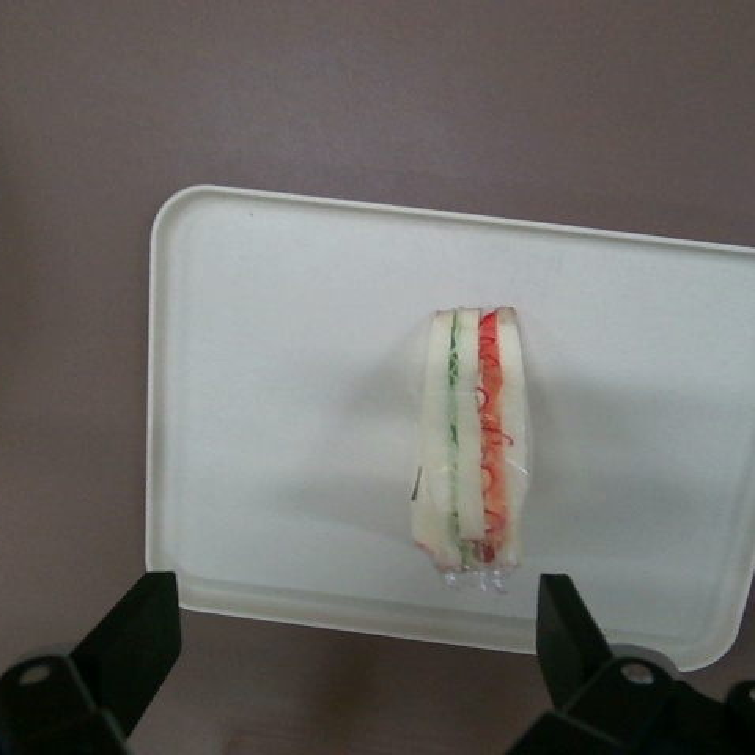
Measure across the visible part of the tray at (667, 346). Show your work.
Real size ≈ 26.9 cm
Edge pixels: (443, 642), (493, 219)
Size in the image = sqrt((493 - 443)^2 + (642 - 219)^2) = 426 px
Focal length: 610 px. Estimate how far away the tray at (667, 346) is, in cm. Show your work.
Distance = focal length * real size / size in the image = 610 * 26.9 / 426 = 38.5 cm
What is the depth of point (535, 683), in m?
0.405
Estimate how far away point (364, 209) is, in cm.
34.3
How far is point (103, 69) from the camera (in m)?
0.335
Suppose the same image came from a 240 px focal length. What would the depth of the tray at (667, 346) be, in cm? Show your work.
Distance = focal length * real size / size in the image = 240 * 26.9 / 426 = 15.2 cm
